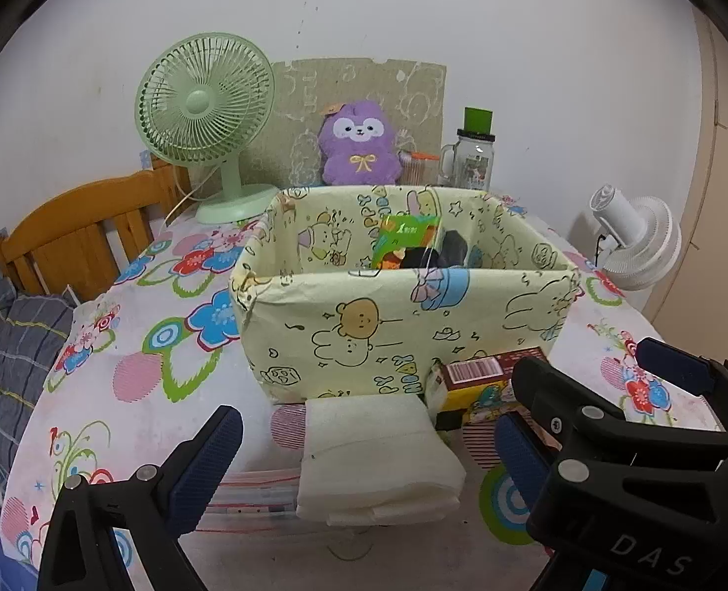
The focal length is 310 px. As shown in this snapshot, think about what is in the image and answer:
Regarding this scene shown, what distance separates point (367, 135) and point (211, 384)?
470mm

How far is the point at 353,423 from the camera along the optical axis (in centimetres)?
15.2

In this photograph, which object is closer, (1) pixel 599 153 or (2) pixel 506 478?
(2) pixel 506 478

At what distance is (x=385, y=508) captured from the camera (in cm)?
10.0

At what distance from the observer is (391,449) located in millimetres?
126

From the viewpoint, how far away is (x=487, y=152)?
1.578 feet

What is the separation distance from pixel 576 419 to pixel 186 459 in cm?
11.0

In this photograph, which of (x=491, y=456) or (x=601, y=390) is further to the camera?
(x=601, y=390)

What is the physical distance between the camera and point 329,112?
1.660 ft

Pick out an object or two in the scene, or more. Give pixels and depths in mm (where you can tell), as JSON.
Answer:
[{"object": "purple plush", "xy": [359, 147], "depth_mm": 485}, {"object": "yellow cartoon-print fabric box", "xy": [404, 323], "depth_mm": 147}, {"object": "green packet", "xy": [404, 241], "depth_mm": 234}, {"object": "green desk fan", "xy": [205, 119], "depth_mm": 332}, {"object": "wooden chair", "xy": [71, 233]}, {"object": "small carton", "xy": [483, 377], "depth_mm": 148}]

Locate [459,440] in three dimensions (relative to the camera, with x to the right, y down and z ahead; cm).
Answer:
(6.0, 8.9, 16.9)

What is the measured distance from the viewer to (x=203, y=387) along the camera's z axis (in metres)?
0.200

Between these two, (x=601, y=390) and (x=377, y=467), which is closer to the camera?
(x=377, y=467)

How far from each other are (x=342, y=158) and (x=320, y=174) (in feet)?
0.465

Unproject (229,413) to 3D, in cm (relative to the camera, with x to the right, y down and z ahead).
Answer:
(-4.9, 4.2, 9.7)

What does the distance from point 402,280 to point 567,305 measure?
10.9cm

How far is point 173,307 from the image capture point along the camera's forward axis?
0.281 meters

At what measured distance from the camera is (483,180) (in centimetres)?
50.5
